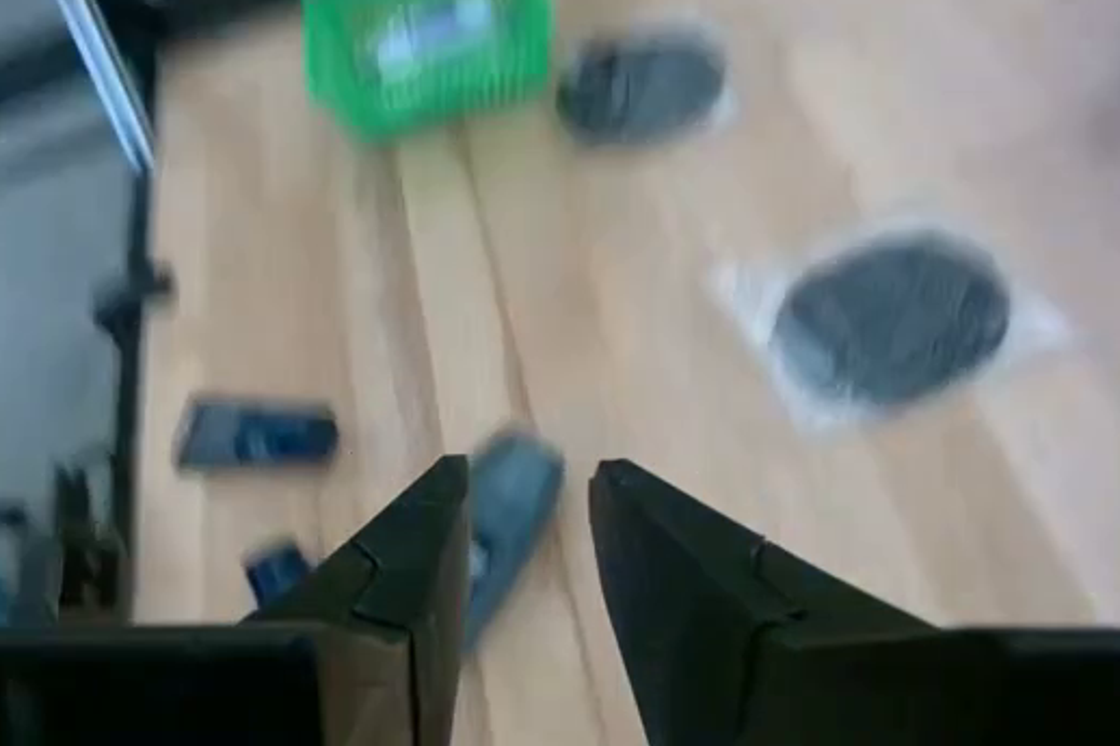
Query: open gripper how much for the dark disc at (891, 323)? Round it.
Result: about 10 cm
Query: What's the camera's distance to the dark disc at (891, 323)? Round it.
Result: about 32 cm
